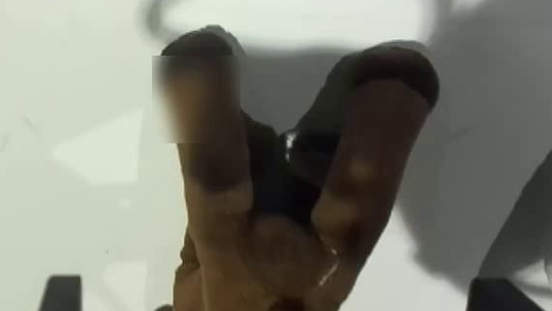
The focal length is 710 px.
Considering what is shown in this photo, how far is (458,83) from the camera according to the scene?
0.968 ft

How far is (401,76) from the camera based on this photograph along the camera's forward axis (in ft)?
0.89

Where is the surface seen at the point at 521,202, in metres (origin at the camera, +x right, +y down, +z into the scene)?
(0.097, 0.020, 0.313)

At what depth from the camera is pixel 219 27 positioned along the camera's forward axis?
0.939 feet

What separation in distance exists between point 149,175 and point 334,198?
102 mm

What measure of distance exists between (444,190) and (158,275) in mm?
136

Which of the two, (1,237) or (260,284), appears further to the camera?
(1,237)

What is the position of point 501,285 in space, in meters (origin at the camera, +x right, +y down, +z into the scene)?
(0.046, 0.027, 0.159)

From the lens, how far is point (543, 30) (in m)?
0.29

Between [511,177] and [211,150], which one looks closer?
[211,150]

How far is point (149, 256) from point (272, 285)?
11.6 cm

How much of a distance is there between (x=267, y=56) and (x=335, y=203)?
7.3 centimetres

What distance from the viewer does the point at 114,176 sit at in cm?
31.8

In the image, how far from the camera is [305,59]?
29.2 centimetres

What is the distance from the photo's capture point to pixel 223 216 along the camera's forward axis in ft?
0.81

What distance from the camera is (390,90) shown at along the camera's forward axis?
0.27 m

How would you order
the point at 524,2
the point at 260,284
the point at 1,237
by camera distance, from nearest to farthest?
the point at 260,284
the point at 524,2
the point at 1,237

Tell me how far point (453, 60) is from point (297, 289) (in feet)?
0.37

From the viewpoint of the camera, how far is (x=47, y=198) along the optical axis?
32.5 cm

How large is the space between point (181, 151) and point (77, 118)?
0.07 meters

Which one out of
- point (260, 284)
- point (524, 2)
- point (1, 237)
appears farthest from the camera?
point (1, 237)

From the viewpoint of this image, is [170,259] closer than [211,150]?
No

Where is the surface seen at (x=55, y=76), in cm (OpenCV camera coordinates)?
(-9.4, -3.4, 29.8)
